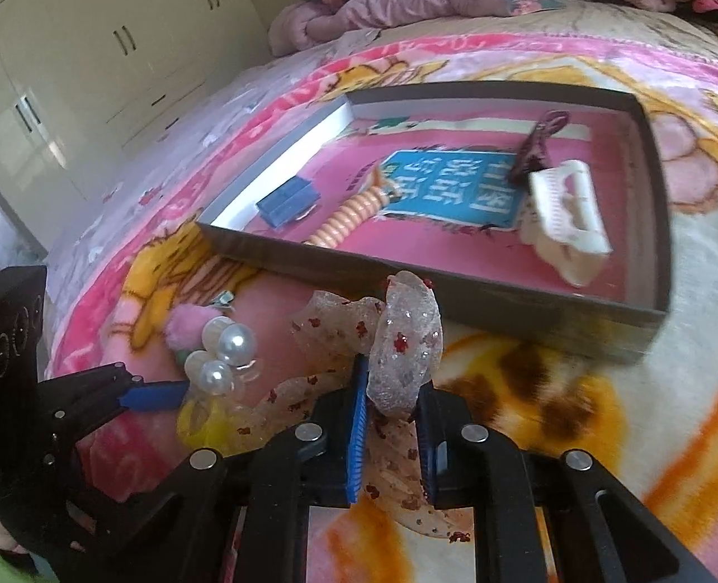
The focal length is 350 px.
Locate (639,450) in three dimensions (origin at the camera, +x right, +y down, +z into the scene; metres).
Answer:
(0.106, 0.064, 0.088)

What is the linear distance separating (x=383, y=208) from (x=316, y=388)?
142 mm

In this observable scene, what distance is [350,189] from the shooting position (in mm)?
262

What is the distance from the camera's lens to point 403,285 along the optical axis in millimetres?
115

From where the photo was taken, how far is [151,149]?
965 mm

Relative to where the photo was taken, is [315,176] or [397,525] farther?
[315,176]

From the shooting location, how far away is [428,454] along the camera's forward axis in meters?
0.073

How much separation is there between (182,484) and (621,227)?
0.226 metres

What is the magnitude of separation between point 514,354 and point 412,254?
0.280ft

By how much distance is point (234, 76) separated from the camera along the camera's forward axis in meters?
2.143

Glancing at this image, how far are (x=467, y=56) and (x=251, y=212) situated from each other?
419 millimetres

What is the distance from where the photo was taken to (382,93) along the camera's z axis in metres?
0.320

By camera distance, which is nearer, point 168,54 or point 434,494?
point 434,494

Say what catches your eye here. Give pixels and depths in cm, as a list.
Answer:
- blue box (287, 202): 24.0 cm
- grey tray (505, 306): 12.5 cm
- orange spiral (349, 219): 21.5 cm
- brown clip (539, 143): 17.8 cm

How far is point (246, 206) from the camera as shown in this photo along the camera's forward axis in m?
0.285

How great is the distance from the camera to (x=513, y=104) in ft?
0.823

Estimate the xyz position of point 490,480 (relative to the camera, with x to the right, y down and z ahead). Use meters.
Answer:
(0.027, 0.040, 0.060)

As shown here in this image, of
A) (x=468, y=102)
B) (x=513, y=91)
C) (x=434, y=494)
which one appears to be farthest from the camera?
(x=468, y=102)
